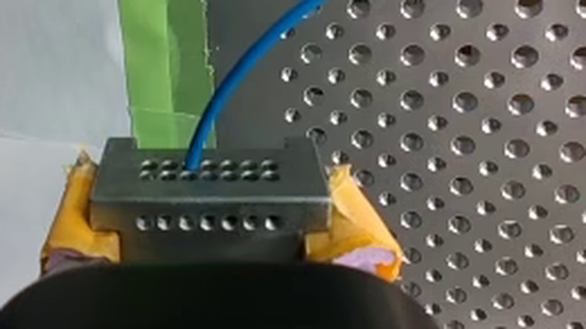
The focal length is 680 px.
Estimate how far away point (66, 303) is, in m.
0.085
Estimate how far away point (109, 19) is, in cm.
31.3
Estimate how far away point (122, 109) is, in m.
0.334
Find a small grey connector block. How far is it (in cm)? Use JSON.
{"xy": [231, 210], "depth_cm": 12.1}
